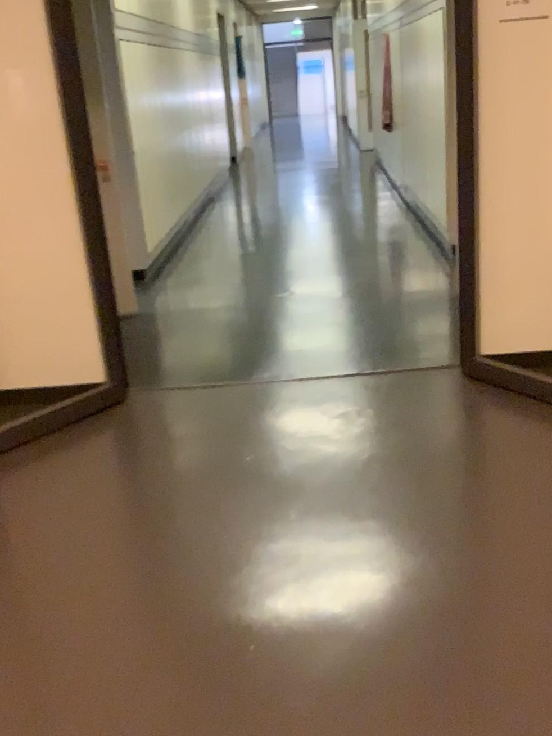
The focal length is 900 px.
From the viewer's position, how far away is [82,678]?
235 cm

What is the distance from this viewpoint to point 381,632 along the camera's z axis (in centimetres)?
243

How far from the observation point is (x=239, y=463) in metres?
3.59

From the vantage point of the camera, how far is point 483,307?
427cm

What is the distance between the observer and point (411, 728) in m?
2.07

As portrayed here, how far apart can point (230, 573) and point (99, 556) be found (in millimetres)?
465

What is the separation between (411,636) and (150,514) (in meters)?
1.17

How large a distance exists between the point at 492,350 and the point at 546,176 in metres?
0.86

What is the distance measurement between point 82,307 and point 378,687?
2626 mm

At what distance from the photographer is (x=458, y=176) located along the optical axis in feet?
13.2

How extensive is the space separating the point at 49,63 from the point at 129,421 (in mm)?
1612

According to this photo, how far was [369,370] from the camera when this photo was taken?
4.50 metres

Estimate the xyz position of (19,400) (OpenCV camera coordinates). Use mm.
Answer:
(-1243, 157, 4382)

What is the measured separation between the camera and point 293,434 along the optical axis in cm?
383

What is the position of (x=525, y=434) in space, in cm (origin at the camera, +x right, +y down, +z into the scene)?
(100, 27, 361)

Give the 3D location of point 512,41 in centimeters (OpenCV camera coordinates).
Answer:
(102, -140, 387)

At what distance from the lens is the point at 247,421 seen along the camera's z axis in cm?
401

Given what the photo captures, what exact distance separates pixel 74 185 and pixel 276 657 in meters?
2.53
